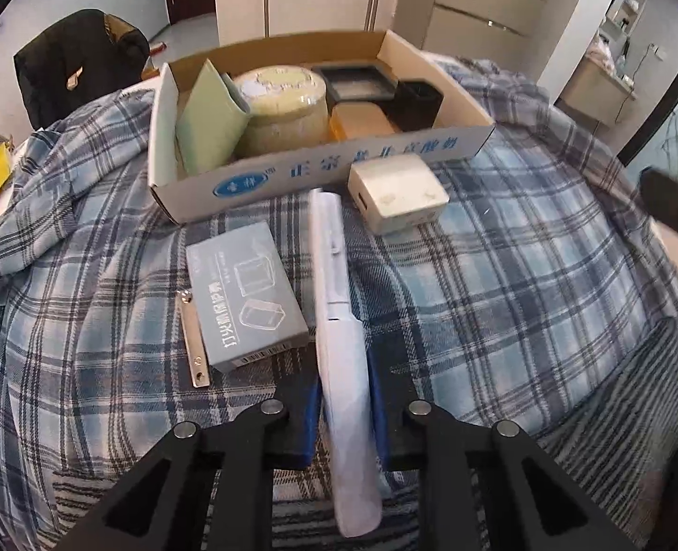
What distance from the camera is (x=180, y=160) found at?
0.578 ft

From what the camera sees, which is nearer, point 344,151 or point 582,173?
point 344,151

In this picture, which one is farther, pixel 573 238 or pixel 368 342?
pixel 573 238

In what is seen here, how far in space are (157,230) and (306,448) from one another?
152 mm

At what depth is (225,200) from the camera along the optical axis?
0.153 metres

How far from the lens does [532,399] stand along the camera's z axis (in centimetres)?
13.3

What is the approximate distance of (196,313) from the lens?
0.435ft

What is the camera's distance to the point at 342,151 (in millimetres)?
154

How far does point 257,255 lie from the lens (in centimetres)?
13.5

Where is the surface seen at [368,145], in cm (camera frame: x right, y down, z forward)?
(1.7, -7.6, 15.7)

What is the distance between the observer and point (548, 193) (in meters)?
0.212

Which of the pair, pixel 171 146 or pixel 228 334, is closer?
pixel 228 334

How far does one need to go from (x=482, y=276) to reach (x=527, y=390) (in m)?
0.077

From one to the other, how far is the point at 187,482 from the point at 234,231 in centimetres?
11.8

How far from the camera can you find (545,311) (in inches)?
6.23

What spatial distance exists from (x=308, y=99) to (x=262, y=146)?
0.040m

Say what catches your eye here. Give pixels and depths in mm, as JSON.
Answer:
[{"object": "grey flat box", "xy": [246, 288], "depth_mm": 127}, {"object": "long white translucent case", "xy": [340, 336], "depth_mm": 96}, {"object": "white charger", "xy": [397, 191], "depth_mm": 159}, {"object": "metal strip", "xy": [193, 341], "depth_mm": 129}, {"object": "cardboard box", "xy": [326, 171], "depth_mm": 164}]

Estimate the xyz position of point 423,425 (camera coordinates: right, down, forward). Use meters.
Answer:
(0.023, 0.041, 0.069)
